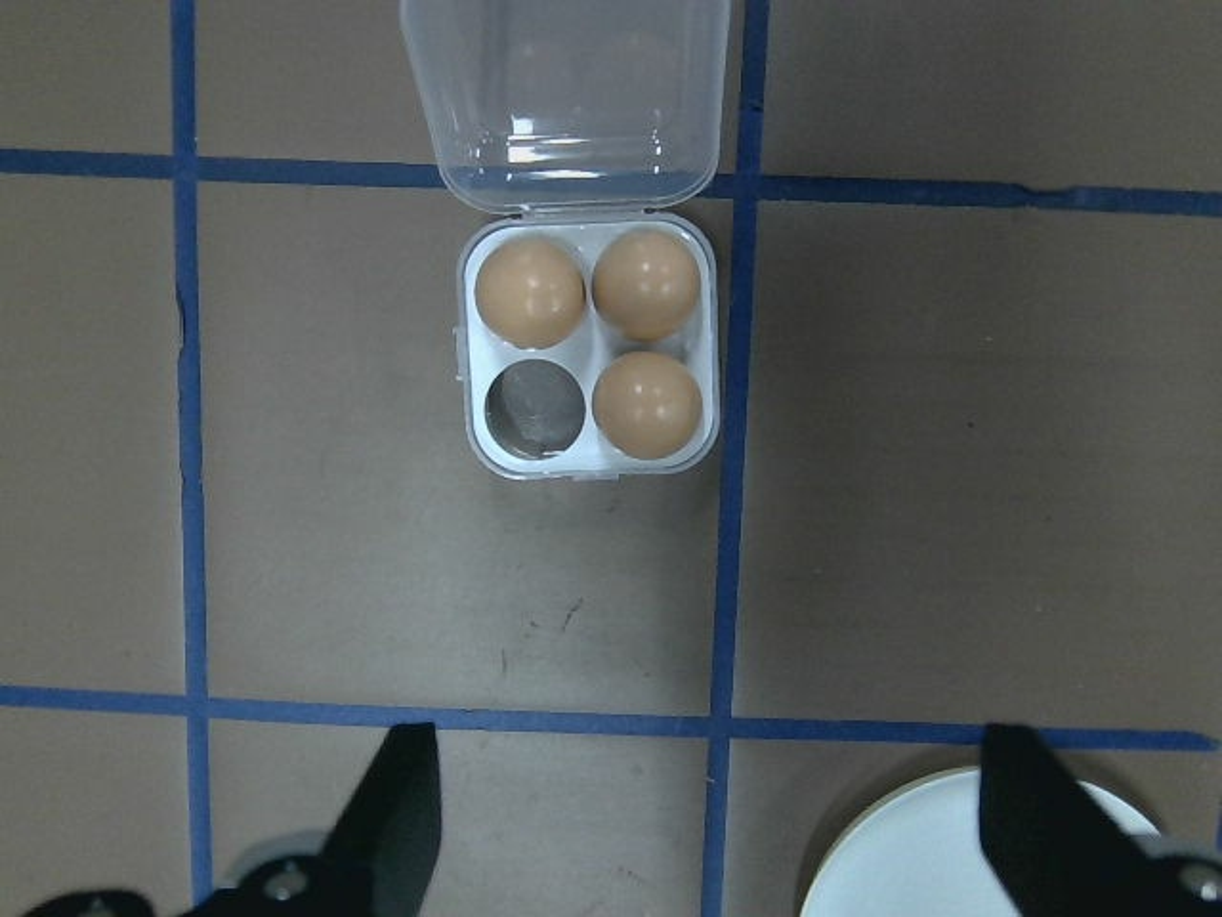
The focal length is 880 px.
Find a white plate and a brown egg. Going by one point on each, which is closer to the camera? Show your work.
White plate: at (909, 858), depth: about 40.6 cm
Brown egg: at (646, 396), depth: about 32.7 cm
Compare the depths: 32.7 < 40.6
Closer to the camera: brown egg
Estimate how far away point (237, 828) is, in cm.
41.3
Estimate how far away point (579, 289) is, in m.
0.334
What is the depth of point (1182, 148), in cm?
36.9
